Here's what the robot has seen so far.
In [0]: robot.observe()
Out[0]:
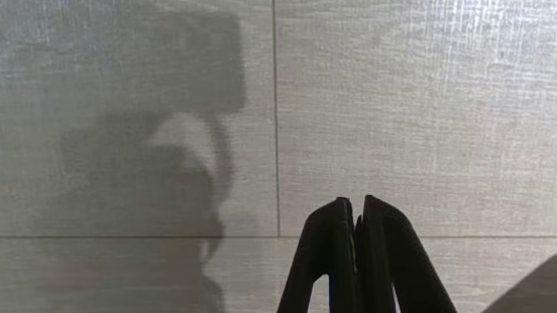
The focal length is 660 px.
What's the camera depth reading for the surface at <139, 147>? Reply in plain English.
Estimated at 442 mm.
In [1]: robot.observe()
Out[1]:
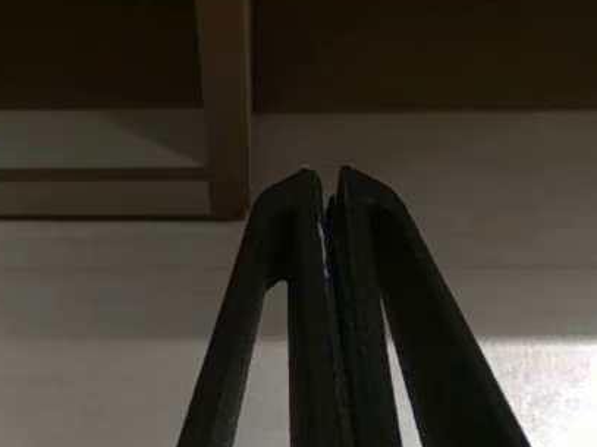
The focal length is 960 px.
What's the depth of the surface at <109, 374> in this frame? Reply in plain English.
Roughly 806 mm.
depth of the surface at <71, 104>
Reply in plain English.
889 mm, roughly.
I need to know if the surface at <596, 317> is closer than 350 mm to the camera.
no
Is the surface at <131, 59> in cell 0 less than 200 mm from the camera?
no
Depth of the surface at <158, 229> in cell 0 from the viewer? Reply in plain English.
The depth is 458 mm.
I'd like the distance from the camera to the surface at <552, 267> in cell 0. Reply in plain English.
Approximately 451 mm.
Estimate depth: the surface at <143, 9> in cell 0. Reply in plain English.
About 418 mm.
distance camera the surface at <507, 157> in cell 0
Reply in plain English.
Looks like 431 mm.
